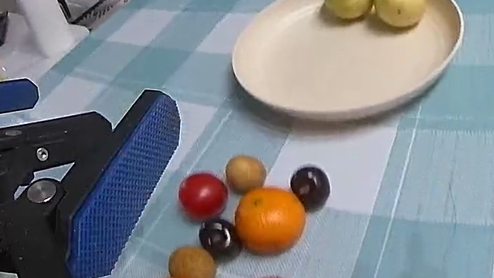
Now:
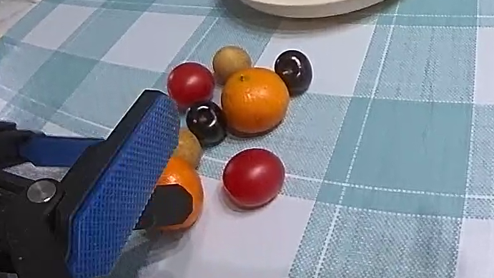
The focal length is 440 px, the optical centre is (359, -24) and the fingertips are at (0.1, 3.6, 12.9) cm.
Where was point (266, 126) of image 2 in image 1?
[282, 248]
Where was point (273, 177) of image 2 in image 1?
out of view
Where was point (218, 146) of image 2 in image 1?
[233, 262]
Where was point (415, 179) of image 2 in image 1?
out of view
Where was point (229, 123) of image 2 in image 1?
[244, 242]
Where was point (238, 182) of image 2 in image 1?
out of view
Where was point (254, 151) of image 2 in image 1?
out of view
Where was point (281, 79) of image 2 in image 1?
[297, 198]
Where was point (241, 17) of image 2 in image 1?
[255, 112]
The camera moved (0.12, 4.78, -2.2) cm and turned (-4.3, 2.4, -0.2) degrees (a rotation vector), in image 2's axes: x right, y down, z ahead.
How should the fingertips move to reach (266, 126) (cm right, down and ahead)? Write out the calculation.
In image 1: (282, 248)
Lens distortion: too large to triangulate
Depth ~ 23.9 cm
Right of the camera ~ -5.4 cm
Down from the camera ~ 8.6 cm
From the fingertips = (right, down, depth) - fingertips = (-5.4, 8.6, 23.9) - (0.1, 3.6, 12.9) = (-5.5, 5.0, 11.0) cm
Between the fingers? no
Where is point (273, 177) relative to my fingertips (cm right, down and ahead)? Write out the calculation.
In image 1: out of view, so can't triangulate
Depth ~ 19.9 cm
Right of the camera ~ -4.3 cm
Down from the camera ~ 9.9 cm
From the fingertips = (right, down, depth) - fingertips = (-4.3, 9.9, 19.9) - (0.1, 3.6, 12.9) = (-4.4, 6.3, 7.0) cm
Between the fingers? no
